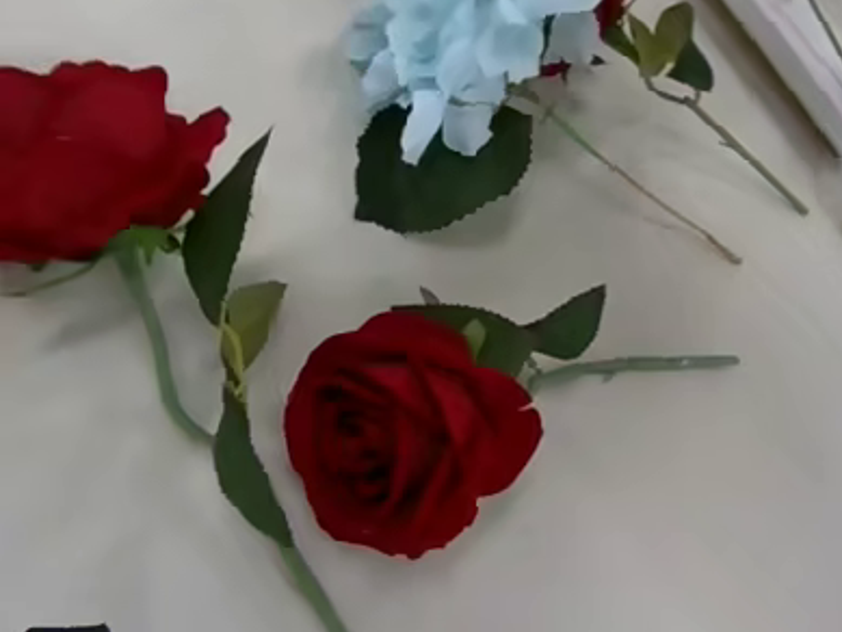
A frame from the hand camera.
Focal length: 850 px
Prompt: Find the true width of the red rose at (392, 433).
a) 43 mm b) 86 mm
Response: b)

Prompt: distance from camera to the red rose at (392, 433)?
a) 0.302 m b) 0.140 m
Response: a)

